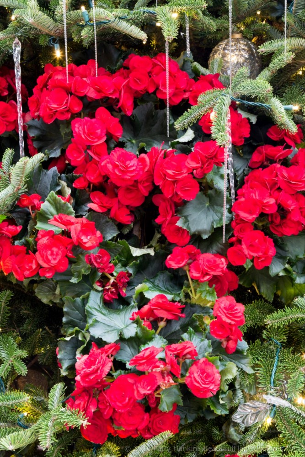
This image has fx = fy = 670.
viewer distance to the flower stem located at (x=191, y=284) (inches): 37.3
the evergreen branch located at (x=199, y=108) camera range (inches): 38.1
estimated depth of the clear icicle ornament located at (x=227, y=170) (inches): 38.3
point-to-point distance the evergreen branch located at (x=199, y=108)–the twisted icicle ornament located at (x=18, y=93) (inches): 11.2
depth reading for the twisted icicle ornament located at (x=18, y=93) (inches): 40.8
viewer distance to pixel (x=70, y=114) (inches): 39.8
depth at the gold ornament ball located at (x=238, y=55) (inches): 41.4
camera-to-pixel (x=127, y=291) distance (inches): 38.2
